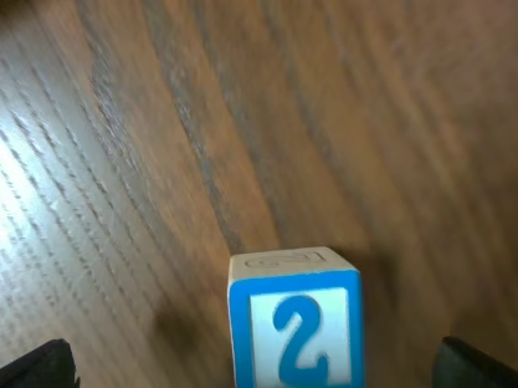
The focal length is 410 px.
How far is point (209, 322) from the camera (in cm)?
12.2
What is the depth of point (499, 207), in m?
0.12
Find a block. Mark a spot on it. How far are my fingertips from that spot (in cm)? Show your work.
Where the fingertips would meet: pixel (246, 370), depth ≈ 9.5 cm
Block: pixel (293, 286), depth ≈ 8.9 cm
Ahead = object depth − fingertip depth = 8.9 − 9.5 = -0.6 cm
Right of the fingertips ≈ 1.0 cm
Down from the fingertips ≈ -2.1 cm
Total distance = √(ahead² + right² + down²) = √((-0.6)² + 1.0² + (-2.1)²) = 2.4 cm
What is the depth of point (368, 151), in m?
0.12
